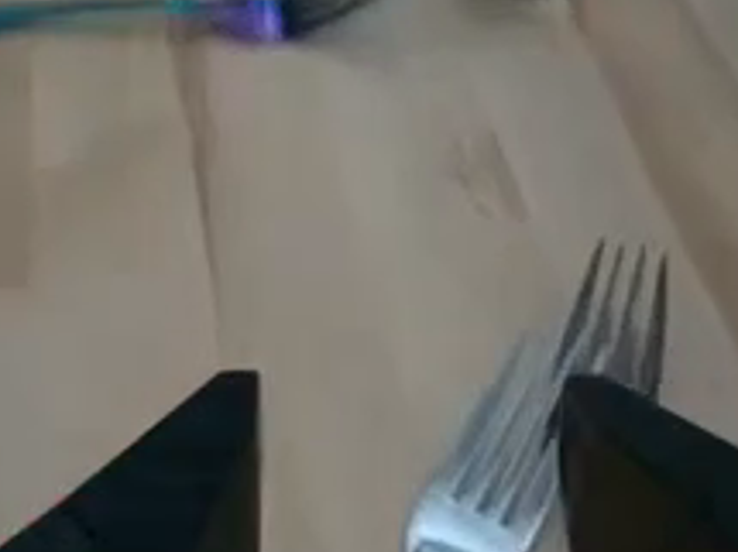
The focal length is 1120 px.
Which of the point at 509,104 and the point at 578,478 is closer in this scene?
the point at 578,478

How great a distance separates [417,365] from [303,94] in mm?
108

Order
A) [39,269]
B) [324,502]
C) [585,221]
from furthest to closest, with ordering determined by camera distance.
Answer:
[585,221]
[39,269]
[324,502]

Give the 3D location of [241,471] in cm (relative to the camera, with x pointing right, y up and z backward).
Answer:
(-1.0, -1.5, -8.5)

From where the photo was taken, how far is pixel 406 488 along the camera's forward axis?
25.9 cm

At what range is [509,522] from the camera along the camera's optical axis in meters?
0.253

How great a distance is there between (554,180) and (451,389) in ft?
0.280

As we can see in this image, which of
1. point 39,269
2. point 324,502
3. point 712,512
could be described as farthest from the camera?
point 39,269

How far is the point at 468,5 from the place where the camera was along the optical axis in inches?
15.16

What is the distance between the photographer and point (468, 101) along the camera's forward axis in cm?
35.1

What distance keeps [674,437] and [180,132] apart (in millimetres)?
260

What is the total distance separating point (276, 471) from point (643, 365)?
9.8 cm

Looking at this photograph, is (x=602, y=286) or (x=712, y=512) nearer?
(x=712, y=512)

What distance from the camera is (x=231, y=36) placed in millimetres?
364

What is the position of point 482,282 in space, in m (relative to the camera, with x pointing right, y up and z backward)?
(0.030, -0.002, -0.302)

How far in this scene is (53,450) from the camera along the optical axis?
25.7 cm

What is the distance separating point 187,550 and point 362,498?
0.191 metres

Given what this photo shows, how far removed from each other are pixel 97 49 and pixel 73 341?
117 millimetres

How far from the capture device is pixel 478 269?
1.001 ft

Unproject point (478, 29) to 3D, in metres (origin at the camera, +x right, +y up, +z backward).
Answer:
(0.037, 0.084, -0.376)

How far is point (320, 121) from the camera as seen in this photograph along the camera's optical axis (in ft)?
1.113

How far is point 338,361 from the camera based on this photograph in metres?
0.281
